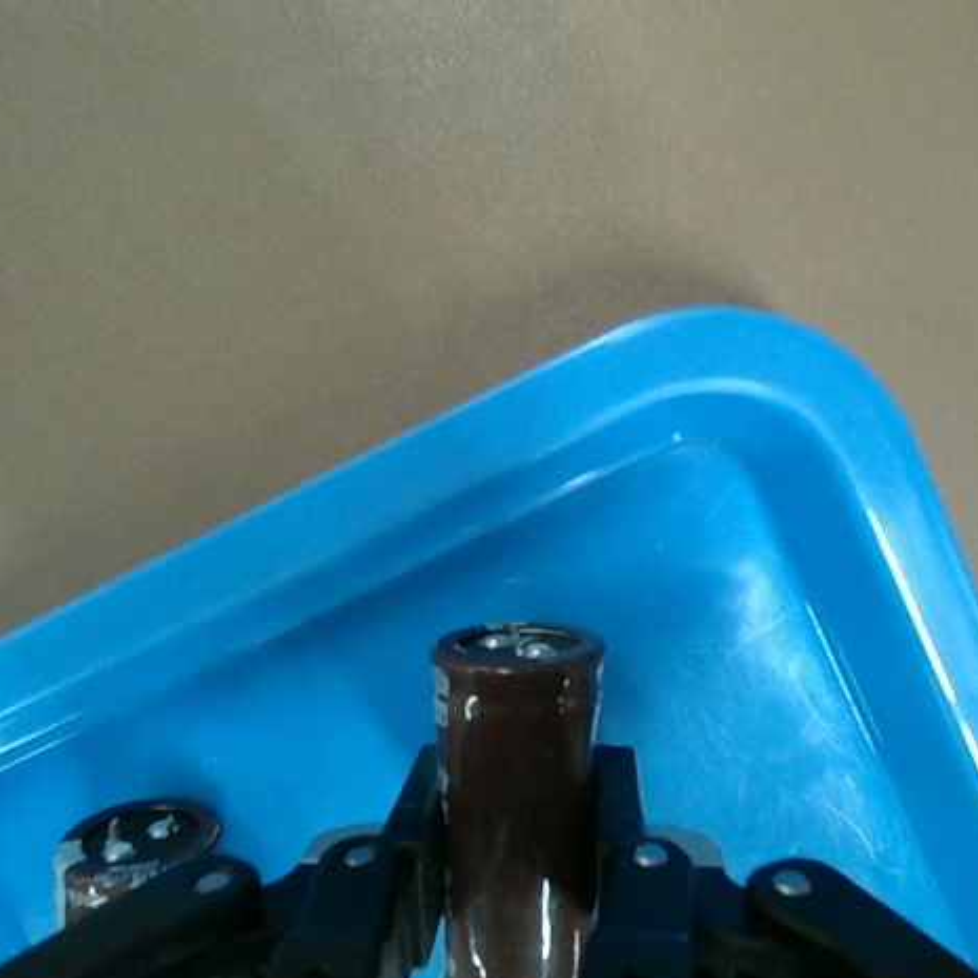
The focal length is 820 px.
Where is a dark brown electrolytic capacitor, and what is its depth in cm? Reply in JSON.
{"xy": [516, 684], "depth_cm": 12.3}
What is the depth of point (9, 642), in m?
0.141
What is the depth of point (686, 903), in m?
0.106
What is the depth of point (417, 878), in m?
0.125
